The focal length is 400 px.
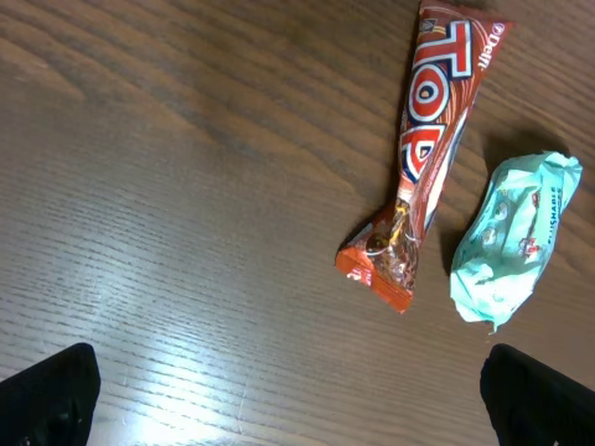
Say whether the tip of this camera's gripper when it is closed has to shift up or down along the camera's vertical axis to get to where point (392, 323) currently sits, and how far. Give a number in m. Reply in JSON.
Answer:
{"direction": "down", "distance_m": 0.035}

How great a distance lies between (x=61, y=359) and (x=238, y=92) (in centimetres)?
17.9

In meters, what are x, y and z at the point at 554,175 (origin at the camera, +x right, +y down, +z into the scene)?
(0.149, -0.028, 0.235)

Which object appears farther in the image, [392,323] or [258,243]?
[392,323]

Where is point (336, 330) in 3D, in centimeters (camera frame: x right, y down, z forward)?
(2.6, 7.2, 26.9)

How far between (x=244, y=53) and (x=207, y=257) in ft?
0.391

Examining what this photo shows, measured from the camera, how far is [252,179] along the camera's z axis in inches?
9.38

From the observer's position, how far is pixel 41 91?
0.680 ft

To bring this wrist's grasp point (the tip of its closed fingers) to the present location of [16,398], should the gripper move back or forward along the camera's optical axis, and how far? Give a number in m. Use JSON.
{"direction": "back", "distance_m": 0.027}

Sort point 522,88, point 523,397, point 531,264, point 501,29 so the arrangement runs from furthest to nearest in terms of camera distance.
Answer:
1. point 522,88
2. point 531,264
3. point 501,29
4. point 523,397

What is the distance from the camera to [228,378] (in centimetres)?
26.1

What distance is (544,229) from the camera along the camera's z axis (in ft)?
0.787

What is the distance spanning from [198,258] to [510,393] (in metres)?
0.189

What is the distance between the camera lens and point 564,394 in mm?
68

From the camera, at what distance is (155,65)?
0.216 meters

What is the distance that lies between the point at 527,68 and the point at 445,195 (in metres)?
0.095

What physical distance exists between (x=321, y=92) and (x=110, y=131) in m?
0.121

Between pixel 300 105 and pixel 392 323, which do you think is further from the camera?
pixel 392 323

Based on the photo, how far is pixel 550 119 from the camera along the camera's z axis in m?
0.270

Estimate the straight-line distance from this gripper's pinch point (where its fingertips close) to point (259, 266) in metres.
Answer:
0.157

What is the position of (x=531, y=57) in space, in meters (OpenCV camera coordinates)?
(0.149, -0.106, 0.258)

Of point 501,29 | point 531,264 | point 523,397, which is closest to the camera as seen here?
point 523,397

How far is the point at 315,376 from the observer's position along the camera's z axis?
273mm

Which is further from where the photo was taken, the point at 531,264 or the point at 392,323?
the point at 392,323

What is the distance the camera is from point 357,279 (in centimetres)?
25.4

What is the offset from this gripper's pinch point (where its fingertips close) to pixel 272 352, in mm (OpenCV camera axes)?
(-14, 51, 168)

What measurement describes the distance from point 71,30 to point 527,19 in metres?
0.267
